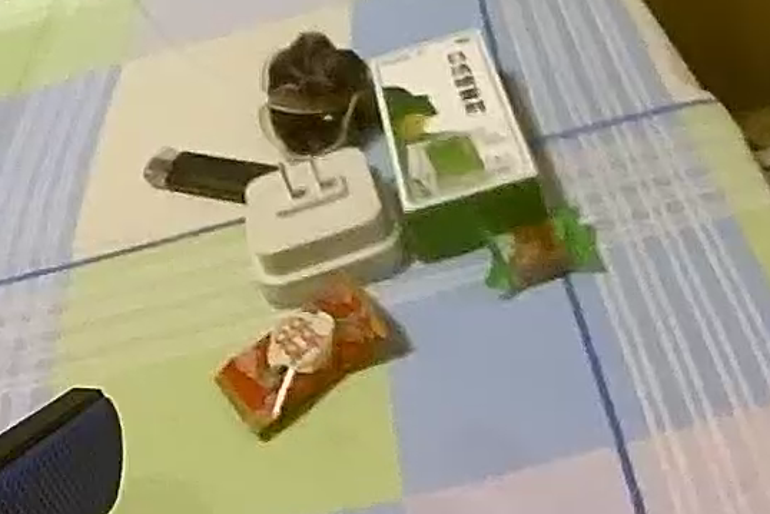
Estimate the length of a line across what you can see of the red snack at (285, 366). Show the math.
Actual span ≈ 6.7 cm
Opposite edges: (232, 402), (377, 306)
Span in pixels = √((377 - 232)² + (402 - 306)²) = 174 px
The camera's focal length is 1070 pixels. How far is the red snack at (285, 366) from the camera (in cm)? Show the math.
Distance from the camera = focal length × actual span / span in pixels = 1070 × 6.7 / 174 = 41.2 cm
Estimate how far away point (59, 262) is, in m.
0.49
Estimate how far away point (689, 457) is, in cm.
34.1
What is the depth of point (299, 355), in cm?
39.3
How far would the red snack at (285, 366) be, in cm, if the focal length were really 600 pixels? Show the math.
Distance from the camera = focal length × actual span / span in pixels = 600 × 6.7 / 174 = 23.1 cm
